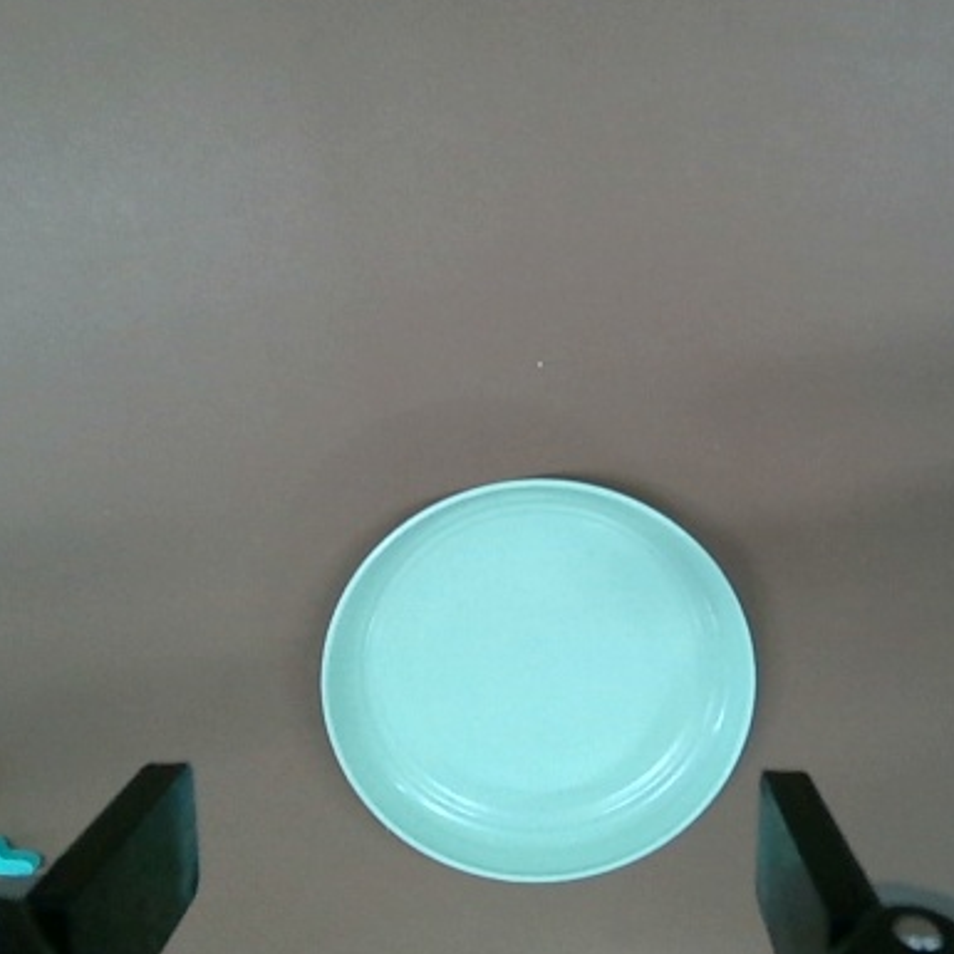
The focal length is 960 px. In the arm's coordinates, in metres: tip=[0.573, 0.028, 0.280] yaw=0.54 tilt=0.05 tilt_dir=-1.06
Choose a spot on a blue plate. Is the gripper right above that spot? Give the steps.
Blue plate: pixel (538, 675)
Spot straight below the gripper: (520, 470)
Offset right in the picture: about 0.007 m
Offset up in the picture: about -0.099 m
Picture right, in the arm's axes = (cos(yaw), sin(yaw)) = (cos(0.54), sin(0.54)) = (0.858, 0.514)
Picture up, in the arm's axes = (-sin(yaw), cos(yaw)) = (-0.514, 0.858)
Move = offset right * picture right + offset up * picture up = 0.007 * (0.858, 0.514) + (-0.099) * (-0.514, 0.858) = (0.057, -0.081) m
New position = tip + move = (0.573, 0.028) + (0.057, -0.081) = (0.630, -0.053) m
Distance to move = sqrt(0.057^2 + (-0.081)^2) = 0.099 m
Lined up (within 0.02 m)? 0.099 >= 0.02, so no
